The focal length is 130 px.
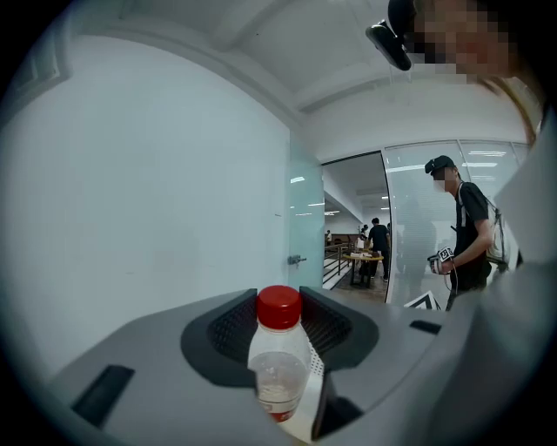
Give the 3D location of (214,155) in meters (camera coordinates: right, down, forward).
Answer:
(-0.399, -0.430, 0.725)

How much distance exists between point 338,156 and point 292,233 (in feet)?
4.549

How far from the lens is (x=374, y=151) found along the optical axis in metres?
1.373

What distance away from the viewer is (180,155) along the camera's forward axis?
1.877ft

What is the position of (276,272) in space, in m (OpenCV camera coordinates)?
(-0.015, 0.434, 1.137)

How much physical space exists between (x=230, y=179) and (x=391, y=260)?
5.925ft

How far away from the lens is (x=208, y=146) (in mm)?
691

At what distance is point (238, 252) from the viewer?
85.4 centimetres

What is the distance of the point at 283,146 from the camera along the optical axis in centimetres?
126.8

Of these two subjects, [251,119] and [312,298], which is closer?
[312,298]

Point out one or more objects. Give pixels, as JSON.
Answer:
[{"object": "clear plastic bottle", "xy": [279, 361]}]

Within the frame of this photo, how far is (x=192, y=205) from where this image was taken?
640mm

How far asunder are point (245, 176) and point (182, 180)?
1.442 feet

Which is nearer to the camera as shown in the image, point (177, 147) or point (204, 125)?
point (177, 147)

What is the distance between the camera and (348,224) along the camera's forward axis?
3.831 meters

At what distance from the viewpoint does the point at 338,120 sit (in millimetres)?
1666

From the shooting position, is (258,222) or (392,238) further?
(392,238)

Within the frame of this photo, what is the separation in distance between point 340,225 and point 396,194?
284.3 centimetres
